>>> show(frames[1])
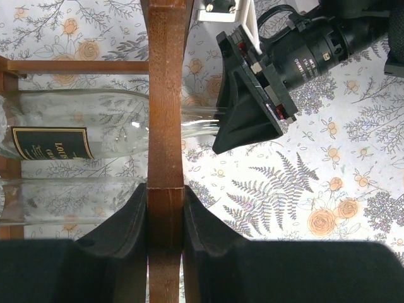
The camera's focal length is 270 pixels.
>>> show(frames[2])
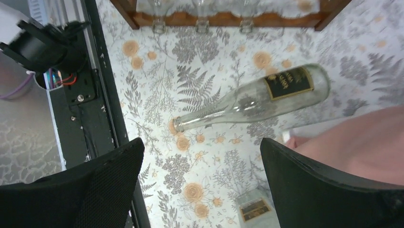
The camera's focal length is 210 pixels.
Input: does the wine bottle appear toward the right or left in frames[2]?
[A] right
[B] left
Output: [A] right
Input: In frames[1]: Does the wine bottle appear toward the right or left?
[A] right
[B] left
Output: [B] left
